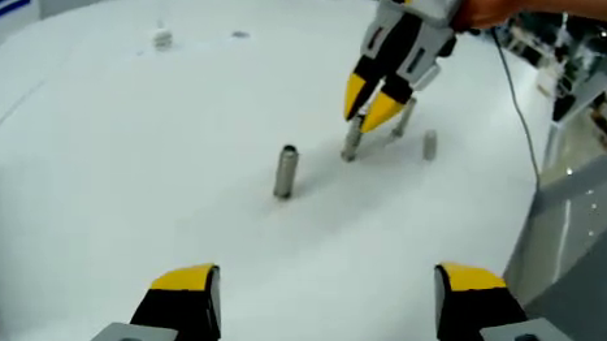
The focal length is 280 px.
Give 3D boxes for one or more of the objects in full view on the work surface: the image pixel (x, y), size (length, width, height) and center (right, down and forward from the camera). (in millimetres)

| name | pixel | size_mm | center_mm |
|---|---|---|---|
| metal cylinder | [284, 182] | [14, 13, 58] | [-16, 6, 237] |

